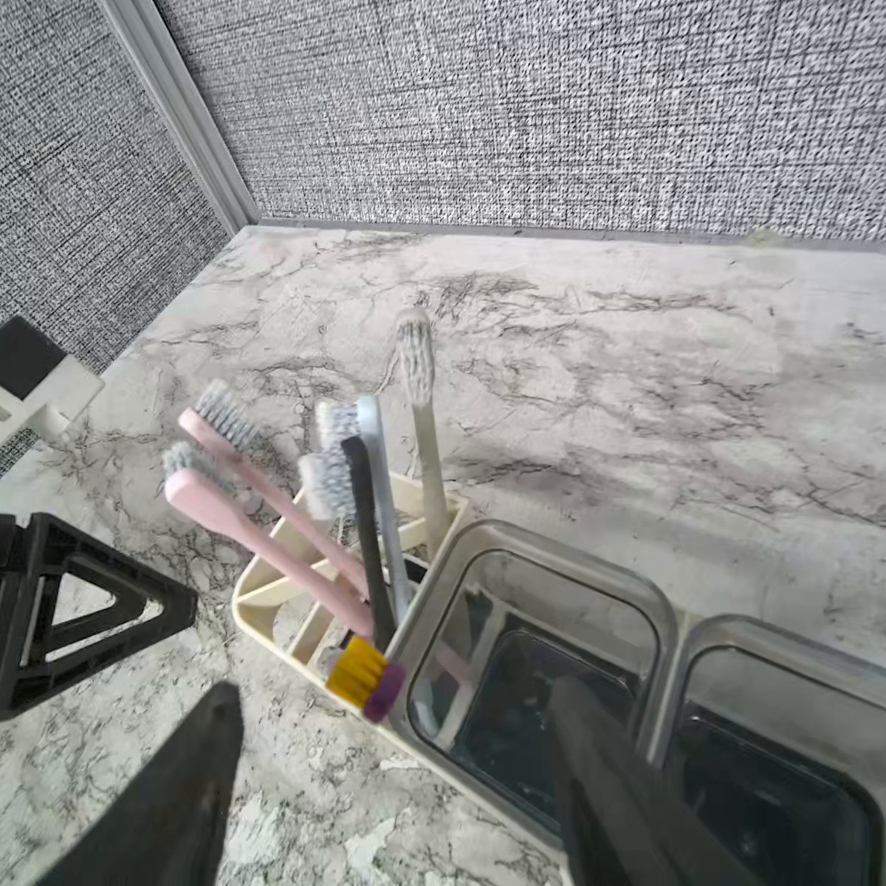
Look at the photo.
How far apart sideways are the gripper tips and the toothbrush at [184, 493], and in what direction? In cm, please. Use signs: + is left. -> 5.7
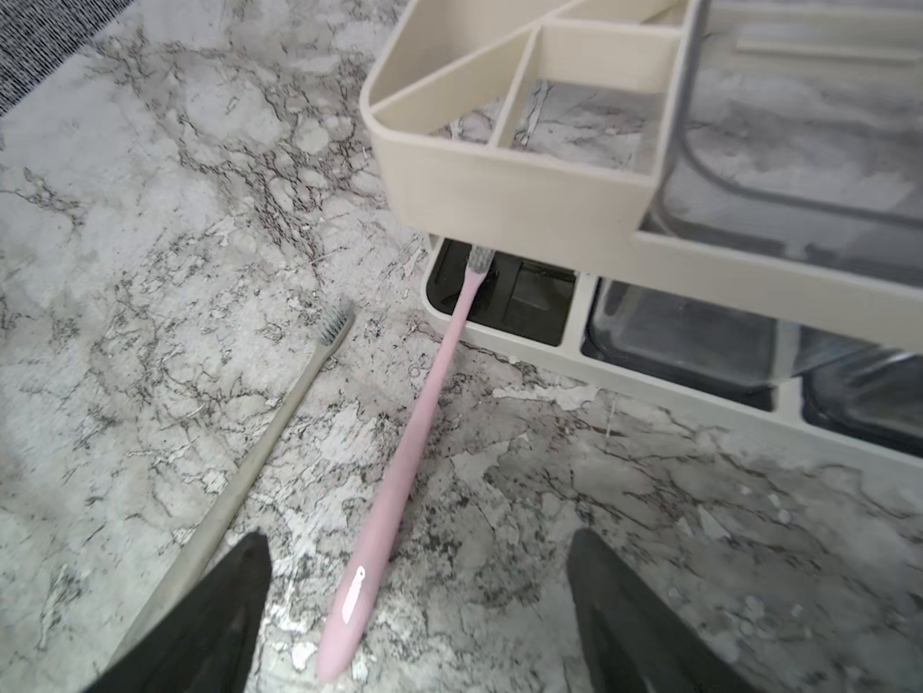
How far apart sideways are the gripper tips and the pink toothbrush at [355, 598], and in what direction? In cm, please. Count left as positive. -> 2.7
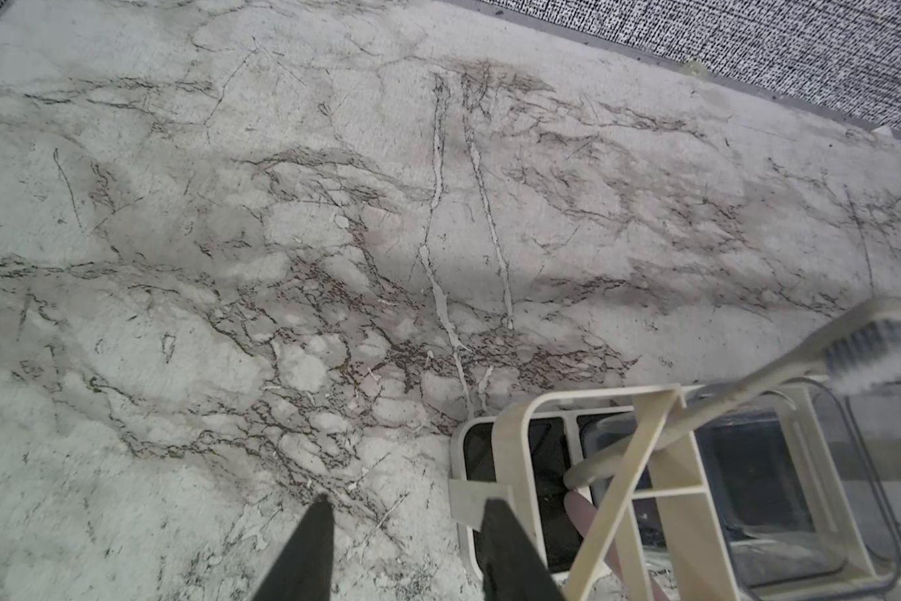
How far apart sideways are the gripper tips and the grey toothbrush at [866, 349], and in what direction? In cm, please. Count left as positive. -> -11.6
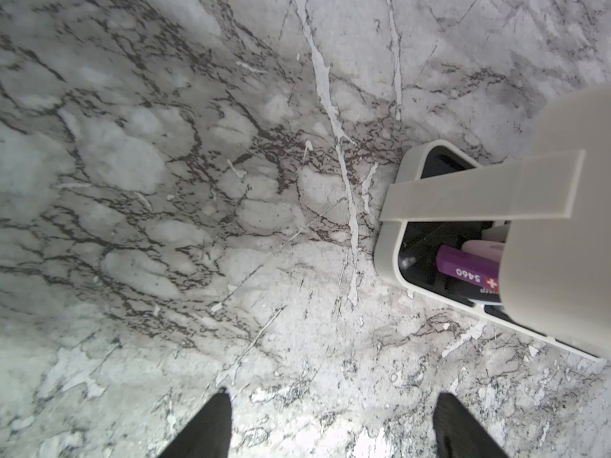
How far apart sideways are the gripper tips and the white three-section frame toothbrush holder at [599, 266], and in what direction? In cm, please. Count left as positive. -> -6.5
